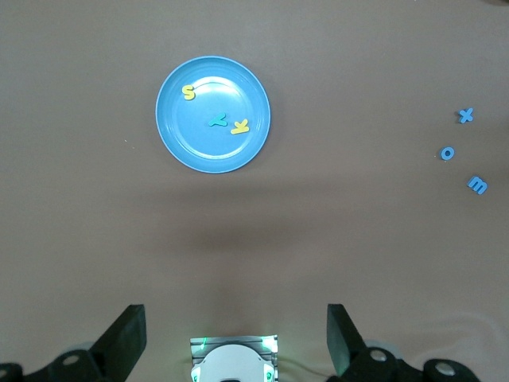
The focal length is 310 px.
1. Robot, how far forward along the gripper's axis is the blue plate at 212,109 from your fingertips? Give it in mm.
Approximately 397 mm
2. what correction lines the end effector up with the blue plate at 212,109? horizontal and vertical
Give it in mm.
69 mm left, 178 mm up
